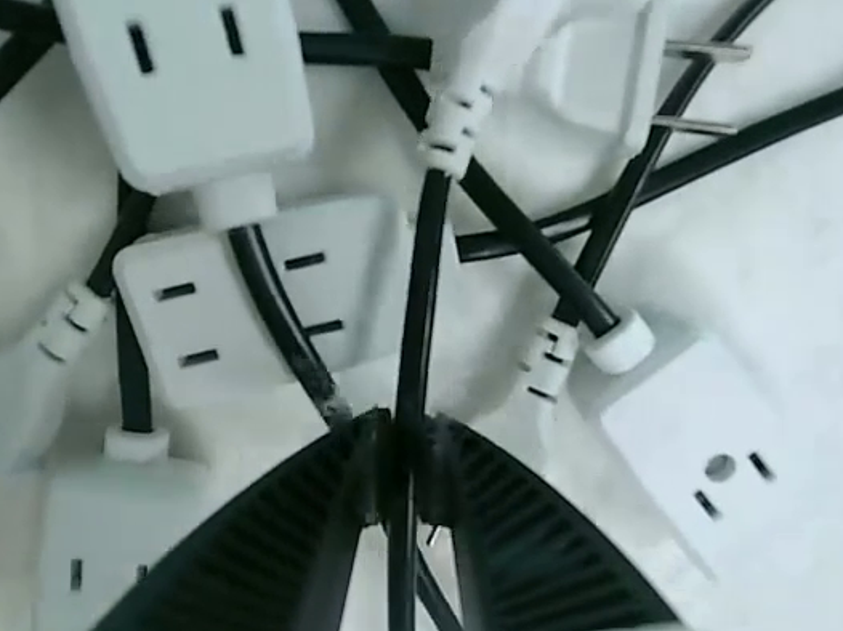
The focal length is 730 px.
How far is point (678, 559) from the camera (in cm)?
16.4
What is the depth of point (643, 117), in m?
0.126
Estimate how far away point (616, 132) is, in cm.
12.9
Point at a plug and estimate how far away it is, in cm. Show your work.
Position in the image: (683, 417)
Edges: (635, 478), (753, 387)
Span in pixels = sqrt((753 - 635)^2 + (478 - 387)^2) = 149 px
Real span ≈ 2.9 cm
Distance from the camera = focal length * real span / span in pixels = 730 * 2.9 / 149 = 14.2 cm
